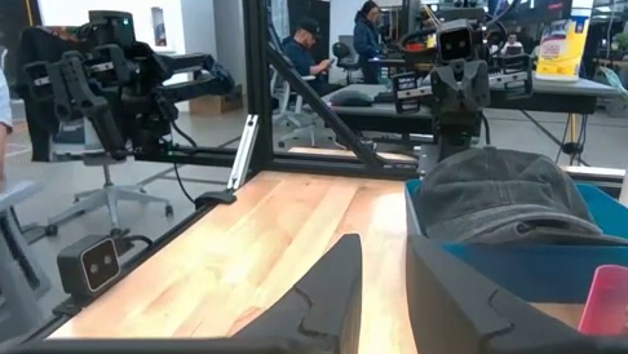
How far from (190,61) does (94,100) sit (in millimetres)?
272

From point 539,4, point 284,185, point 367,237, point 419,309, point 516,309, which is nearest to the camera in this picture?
point 516,309

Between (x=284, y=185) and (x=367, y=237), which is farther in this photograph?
(x=284, y=185)

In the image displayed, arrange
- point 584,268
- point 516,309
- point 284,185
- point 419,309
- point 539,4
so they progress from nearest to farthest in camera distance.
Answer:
point 516,309, point 419,309, point 584,268, point 284,185, point 539,4

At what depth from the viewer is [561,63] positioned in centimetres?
102.3

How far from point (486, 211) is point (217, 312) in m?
0.287

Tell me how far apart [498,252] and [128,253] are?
42.1cm

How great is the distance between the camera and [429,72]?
556mm

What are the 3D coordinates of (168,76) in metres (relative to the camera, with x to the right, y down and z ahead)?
(-0.291, -0.202, 0.873)

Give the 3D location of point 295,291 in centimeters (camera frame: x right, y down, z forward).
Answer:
(-0.3, 2.0, 7.3)

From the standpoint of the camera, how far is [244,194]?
2.313 feet

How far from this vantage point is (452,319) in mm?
74

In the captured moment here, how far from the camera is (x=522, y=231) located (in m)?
0.387

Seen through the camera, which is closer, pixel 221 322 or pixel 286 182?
pixel 221 322

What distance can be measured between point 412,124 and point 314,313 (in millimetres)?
1038

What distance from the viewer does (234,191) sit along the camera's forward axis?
2.339ft

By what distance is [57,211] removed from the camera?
8.711 feet

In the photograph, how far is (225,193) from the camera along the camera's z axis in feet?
2.229

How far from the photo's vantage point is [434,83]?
1.823 feet

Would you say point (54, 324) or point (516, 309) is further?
point (54, 324)

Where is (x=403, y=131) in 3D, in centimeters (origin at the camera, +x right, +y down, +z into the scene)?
(23.4, -11.8, 107.3)

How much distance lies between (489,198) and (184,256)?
1.172 feet

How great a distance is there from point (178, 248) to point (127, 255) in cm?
5.9
